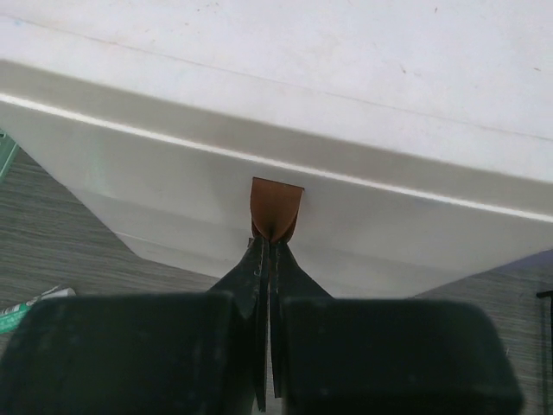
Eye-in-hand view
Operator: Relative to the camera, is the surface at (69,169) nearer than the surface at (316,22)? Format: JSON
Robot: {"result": false}
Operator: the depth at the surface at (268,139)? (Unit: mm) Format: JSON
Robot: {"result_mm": 110}
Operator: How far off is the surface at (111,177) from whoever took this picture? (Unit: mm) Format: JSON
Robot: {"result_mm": 159}
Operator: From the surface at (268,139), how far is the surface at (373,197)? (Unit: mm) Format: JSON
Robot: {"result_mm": 47}
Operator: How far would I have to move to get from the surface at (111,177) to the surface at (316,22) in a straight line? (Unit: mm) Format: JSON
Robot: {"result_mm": 115}
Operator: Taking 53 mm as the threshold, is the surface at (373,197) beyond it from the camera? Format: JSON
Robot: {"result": true}
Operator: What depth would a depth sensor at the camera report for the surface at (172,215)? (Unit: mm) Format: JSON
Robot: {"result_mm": 192}
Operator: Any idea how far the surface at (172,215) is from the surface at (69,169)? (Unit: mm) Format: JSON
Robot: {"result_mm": 56}
